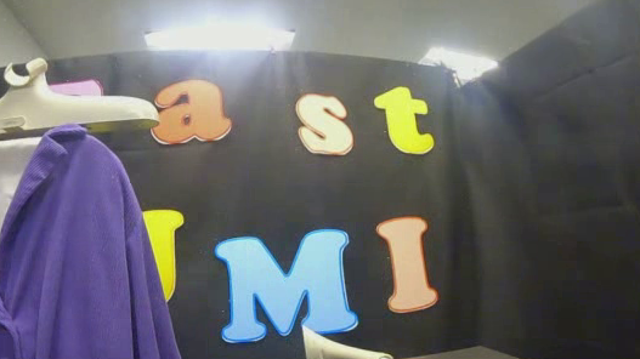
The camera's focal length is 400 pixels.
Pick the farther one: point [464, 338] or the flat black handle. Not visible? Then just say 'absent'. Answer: absent
Locate the jacket with one point. Not visible? Then just say 'absent'. Answer: [45, 329]
Tell me how far into the scene point [288, 352] sits, measured from the camera. Round it. Write numbers in words. Answer: Ninety centimetres.
